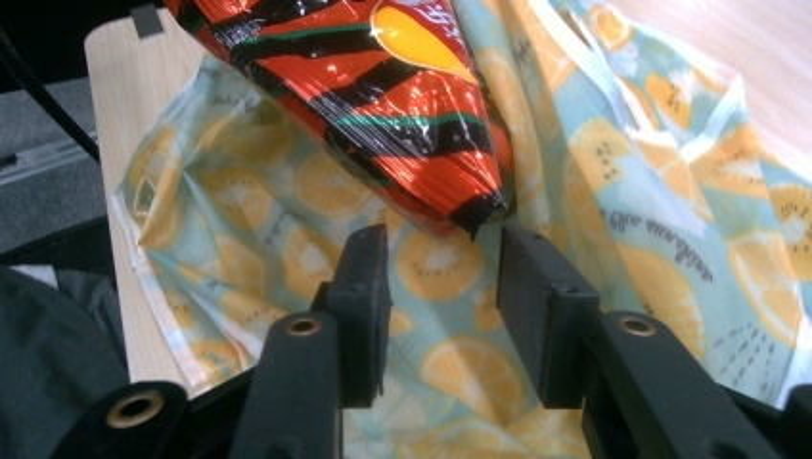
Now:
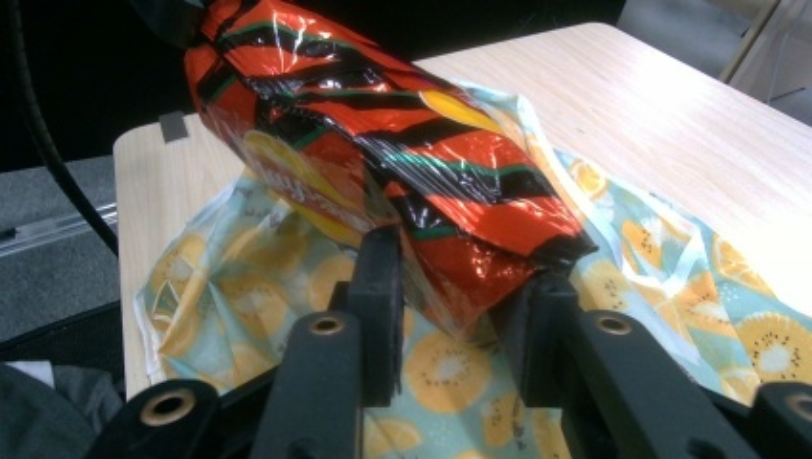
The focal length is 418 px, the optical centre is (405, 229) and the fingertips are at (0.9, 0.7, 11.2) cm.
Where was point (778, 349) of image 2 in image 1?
[795, 220]
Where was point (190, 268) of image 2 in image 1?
[164, 160]
